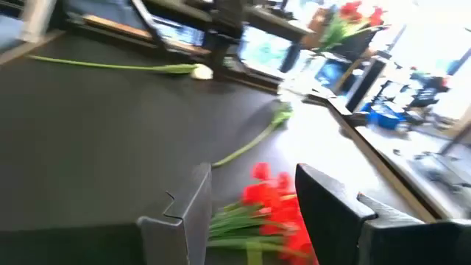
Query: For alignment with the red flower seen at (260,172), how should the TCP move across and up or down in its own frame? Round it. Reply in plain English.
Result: The gripper should go 0.01 meters to the right and 0.10 meters down.
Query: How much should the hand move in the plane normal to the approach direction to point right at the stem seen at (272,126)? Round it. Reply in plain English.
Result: The in-plane displacement from the gripper axis to the stem seen at (272,126) amounts to 0.05 meters to the right and 0.10 meters down.
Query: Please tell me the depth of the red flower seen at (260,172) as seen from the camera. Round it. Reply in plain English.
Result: It's 0.31 meters away.
